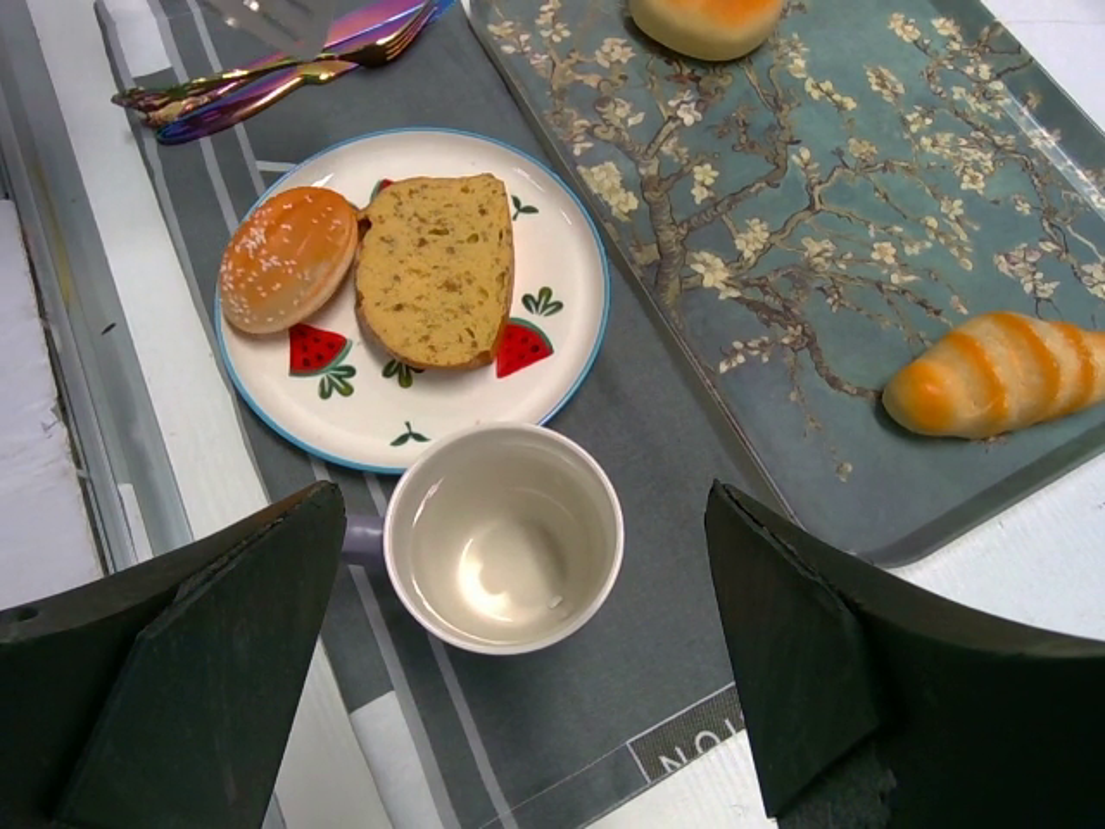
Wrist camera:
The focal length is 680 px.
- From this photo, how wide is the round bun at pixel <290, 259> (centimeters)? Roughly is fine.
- 6 cm
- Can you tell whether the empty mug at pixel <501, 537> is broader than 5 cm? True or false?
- true
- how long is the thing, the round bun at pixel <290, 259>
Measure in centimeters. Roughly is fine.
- 8 cm
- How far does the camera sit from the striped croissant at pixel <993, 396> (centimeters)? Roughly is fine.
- 33 cm
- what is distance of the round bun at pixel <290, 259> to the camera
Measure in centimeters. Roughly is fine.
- 33 cm
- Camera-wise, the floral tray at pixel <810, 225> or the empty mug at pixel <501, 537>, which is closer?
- the empty mug
